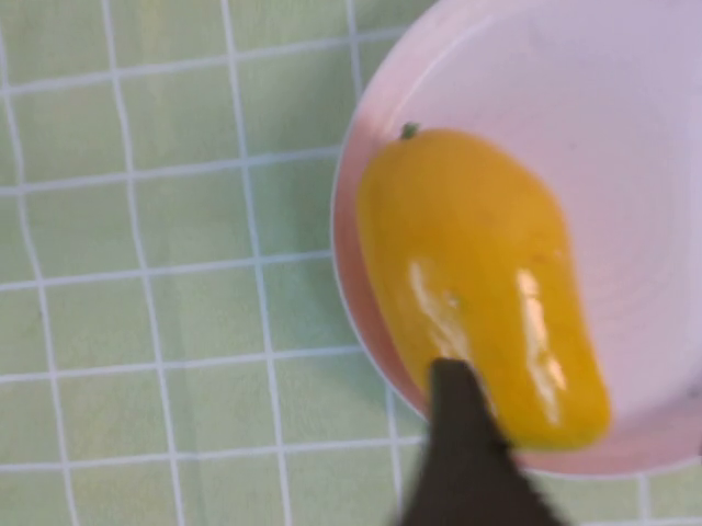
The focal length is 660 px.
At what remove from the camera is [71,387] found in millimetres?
302

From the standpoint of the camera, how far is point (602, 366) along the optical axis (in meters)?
0.26

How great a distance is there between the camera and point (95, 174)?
291 millimetres

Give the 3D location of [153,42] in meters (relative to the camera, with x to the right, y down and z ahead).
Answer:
(-0.082, -0.097, 0.281)

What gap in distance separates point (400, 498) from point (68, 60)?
277 mm

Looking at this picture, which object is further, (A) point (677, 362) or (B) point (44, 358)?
(B) point (44, 358)

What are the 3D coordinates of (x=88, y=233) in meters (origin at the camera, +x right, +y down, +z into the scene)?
(-0.114, -0.017, 0.294)

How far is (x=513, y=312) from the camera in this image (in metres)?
0.21

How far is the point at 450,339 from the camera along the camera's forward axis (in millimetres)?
218

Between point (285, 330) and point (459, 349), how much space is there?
91 millimetres

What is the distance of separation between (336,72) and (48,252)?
15.0 cm

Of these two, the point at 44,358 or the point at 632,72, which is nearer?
the point at 632,72

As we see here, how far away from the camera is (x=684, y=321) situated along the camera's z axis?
255mm

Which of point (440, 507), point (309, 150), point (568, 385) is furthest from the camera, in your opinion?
point (309, 150)

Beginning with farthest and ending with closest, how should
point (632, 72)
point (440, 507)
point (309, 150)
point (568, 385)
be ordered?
point (309, 150)
point (632, 72)
point (568, 385)
point (440, 507)

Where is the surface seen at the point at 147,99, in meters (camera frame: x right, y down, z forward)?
(-0.085, -0.074, 0.284)

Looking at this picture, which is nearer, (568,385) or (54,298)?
(568,385)

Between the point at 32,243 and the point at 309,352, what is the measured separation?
0.14m

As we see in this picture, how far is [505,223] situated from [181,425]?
17.2 centimetres

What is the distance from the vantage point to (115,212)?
29.1cm

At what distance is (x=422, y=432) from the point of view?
0.09m

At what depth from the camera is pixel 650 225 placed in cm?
25.3

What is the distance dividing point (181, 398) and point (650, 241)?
0.670ft
